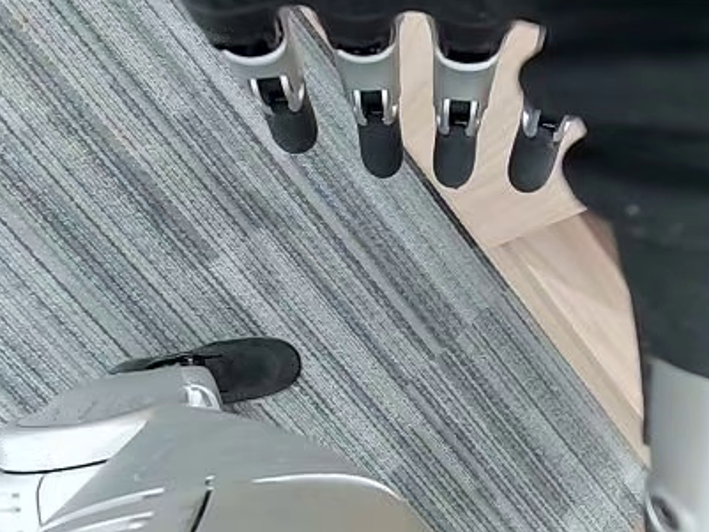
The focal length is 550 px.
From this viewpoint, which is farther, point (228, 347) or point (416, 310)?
point (416, 310)

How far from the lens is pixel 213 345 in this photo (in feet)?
1.970

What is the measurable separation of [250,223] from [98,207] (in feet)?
0.486

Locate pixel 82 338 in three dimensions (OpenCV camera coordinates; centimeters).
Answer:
(-26.8, 7.4, 58.1)

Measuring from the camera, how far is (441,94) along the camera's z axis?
162 millimetres

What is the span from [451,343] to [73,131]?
47.2 cm

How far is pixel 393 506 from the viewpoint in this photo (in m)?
0.131

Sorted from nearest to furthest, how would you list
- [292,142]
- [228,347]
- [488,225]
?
[292,142] < [228,347] < [488,225]

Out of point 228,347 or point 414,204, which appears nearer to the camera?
point 228,347

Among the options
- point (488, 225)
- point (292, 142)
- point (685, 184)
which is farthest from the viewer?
point (488, 225)

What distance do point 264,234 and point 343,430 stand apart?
0.796 feet

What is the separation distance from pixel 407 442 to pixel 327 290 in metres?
0.207

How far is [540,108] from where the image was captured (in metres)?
0.069

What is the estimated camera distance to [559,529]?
2.248 ft

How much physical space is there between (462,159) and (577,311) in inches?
21.31

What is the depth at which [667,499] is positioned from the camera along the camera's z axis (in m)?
0.076

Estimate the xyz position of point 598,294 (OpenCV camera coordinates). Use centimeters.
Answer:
(31.0, 3.6, 67.5)

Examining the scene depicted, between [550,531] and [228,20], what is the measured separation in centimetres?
75.0

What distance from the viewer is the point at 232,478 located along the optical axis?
5.57 inches

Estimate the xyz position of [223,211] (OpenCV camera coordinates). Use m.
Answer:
(-0.142, -0.058, 0.636)

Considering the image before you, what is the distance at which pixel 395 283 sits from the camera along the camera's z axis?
678mm

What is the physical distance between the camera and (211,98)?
65.0 cm

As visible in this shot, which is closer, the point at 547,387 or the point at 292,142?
the point at 292,142
